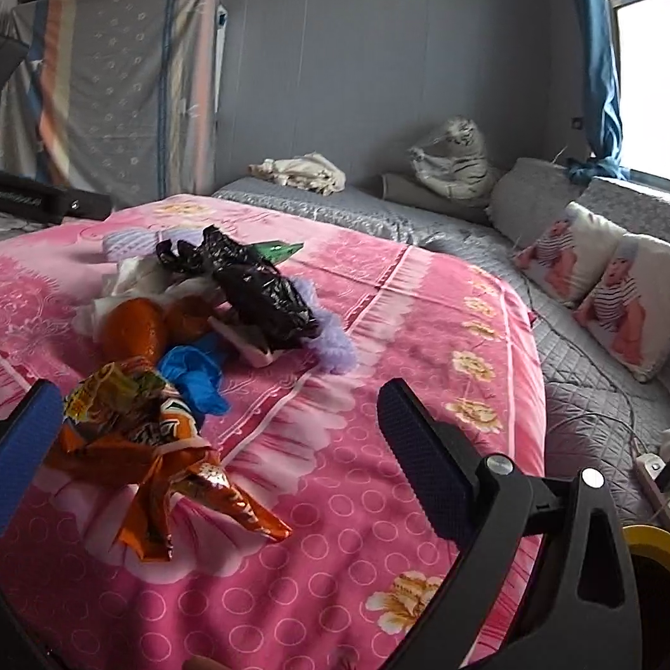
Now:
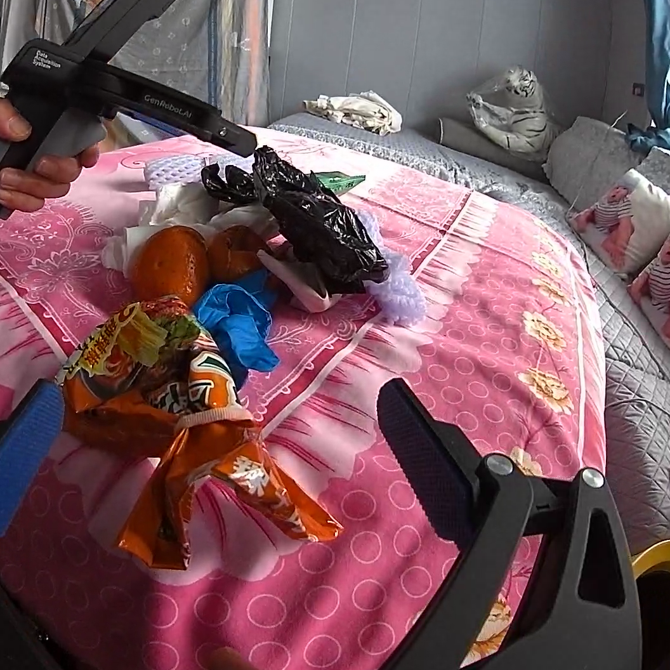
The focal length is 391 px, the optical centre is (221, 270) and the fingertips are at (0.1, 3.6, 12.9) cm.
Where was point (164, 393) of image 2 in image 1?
[140, 431]
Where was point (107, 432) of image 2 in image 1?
[95, 467]
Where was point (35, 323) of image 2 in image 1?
[20, 382]
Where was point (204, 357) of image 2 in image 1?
[170, 402]
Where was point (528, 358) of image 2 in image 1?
[456, 390]
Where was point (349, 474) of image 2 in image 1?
[295, 492]
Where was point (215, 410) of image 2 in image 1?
[183, 440]
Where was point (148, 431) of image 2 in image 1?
[129, 462]
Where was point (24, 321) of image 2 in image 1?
[10, 380]
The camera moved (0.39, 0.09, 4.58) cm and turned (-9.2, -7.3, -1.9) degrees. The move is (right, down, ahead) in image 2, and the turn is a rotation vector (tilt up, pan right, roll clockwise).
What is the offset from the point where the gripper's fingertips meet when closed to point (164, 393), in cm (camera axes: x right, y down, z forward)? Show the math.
Same point in image 1: (140, 431)
Lens distortion: too large to triangulate
Depth ≈ 14.7 cm
Right of the camera ≈ -2.3 cm
Down from the camera ≈ 4.8 cm
Offset = (right, down, depth) - fingertips = (-2.3, 4.8, 14.7) - (0.1, 3.6, 12.9) = (-2.4, 1.2, 1.8) cm
Is that point where the fingertips would close? maybe
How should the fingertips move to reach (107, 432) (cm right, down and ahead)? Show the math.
Same point in image 1: (95, 467)
Lens distortion: too large to triangulate
Depth ≈ 14.3 cm
Right of the camera ≈ -4.6 cm
Down from the camera ≈ 6.5 cm
Offset = (right, down, depth) - fingertips = (-4.6, 6.5, 14.3) - (0.1, 3.6, 12.9) = (-4.7, 2.9, 1.4) cm
Is that point where the fingertips would close? no
